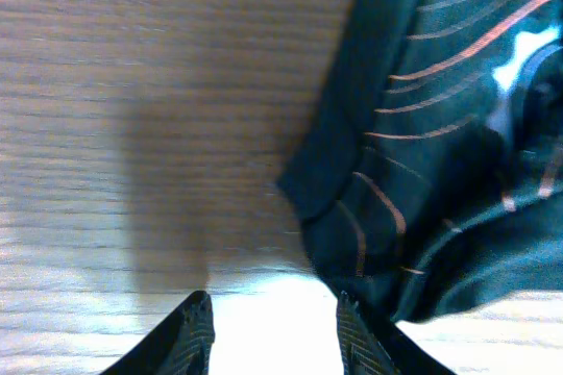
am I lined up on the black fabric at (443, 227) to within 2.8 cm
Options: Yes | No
No
